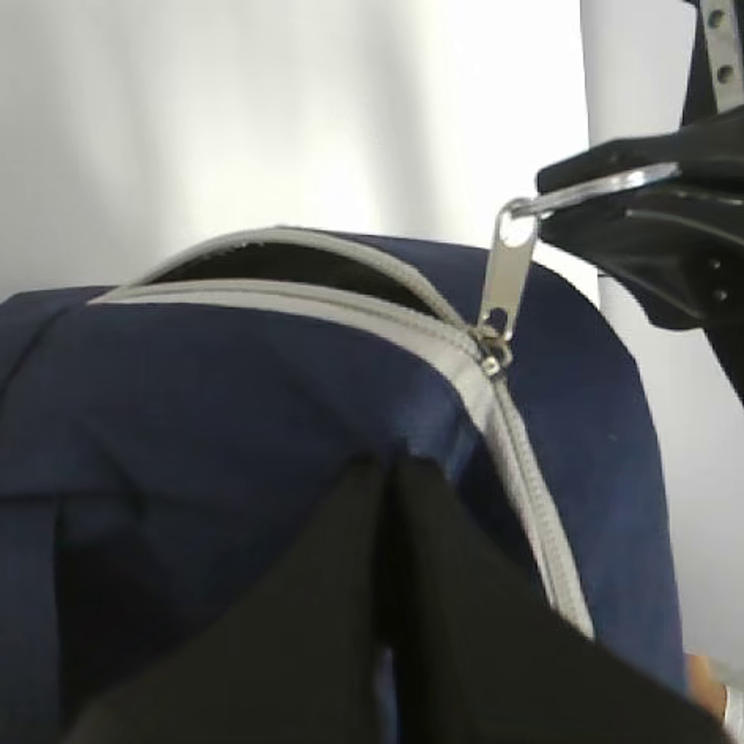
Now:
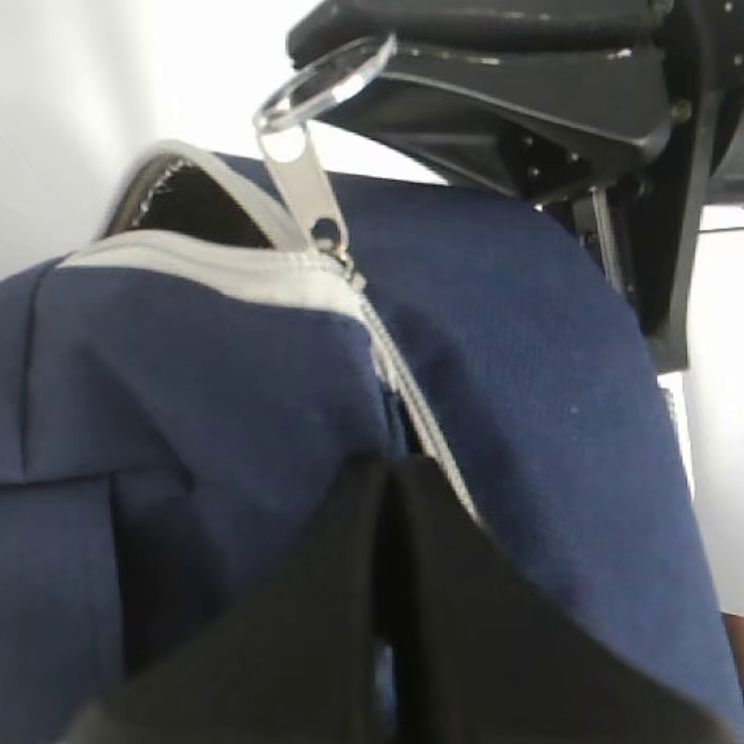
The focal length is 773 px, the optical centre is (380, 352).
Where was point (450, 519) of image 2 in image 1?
on the gripper
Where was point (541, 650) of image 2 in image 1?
on the gripper
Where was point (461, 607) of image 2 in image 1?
on the gripper
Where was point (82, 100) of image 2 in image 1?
[69, 112]
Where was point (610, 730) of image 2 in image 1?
on the gripper
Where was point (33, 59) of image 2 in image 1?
[25, 69]
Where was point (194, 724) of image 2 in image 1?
on the gripper
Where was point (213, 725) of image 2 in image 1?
on the gripper
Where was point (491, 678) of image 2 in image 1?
on the gripper
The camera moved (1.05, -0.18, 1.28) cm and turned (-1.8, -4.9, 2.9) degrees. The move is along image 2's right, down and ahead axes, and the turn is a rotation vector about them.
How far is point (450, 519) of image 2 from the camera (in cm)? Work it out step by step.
Match in image 1: it moves with the camera, so can't triangulate
Depth ≈ 9.7 cm
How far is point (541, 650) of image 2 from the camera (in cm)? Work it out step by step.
Match in image 1: it moves with the camera, so can't triangulate
Depth ≈ 6.9 cm
